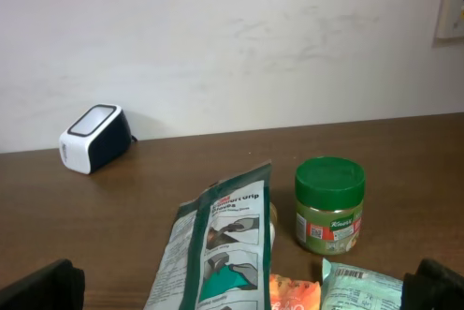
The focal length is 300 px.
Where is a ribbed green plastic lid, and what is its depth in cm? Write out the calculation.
Position in the image: (329, 176)
Opposite edges: (296, 184), (364, 184)
Apparent size = 364 - 296 = 68 px
Physical size: about 6.1 cm
Distance from the camera = focal length * physical size / apparent size = 300 * 6.1 / 68 = 26.9 cm
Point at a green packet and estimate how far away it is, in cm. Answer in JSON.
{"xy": [361, 293], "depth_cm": 23.1}
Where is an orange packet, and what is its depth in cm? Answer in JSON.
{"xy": [295, 294], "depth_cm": 24.3}
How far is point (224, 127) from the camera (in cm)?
62.7
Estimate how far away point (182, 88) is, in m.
0.592
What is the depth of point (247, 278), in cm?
22.1
